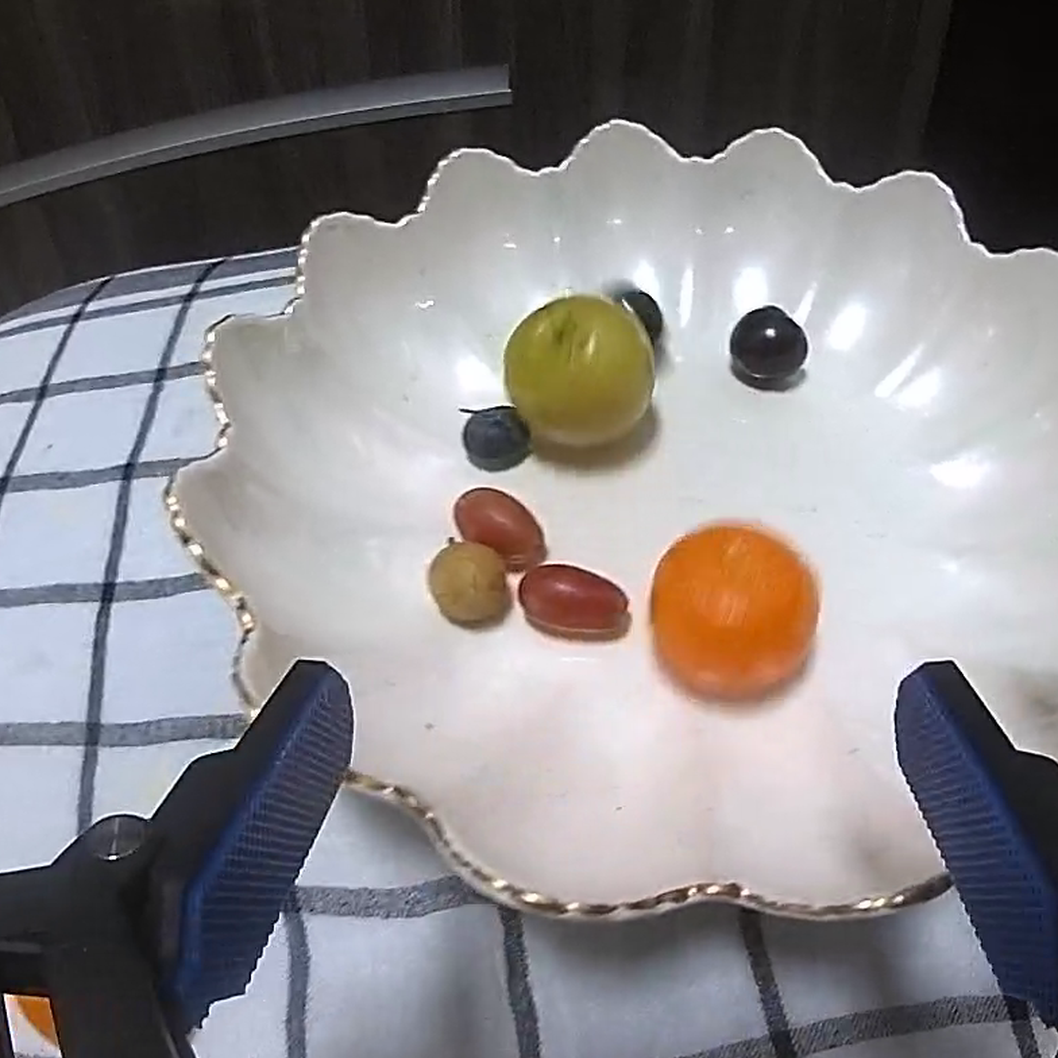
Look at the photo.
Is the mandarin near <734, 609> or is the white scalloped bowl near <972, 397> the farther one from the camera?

The white scalloped bowl.

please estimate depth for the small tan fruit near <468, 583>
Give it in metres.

0.221 m.

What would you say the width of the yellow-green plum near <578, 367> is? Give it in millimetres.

46 mm.

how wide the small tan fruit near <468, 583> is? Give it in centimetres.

2.3 cm.

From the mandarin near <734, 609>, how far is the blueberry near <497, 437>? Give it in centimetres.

10.5 cm.

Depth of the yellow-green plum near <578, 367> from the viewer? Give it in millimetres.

246 mm.

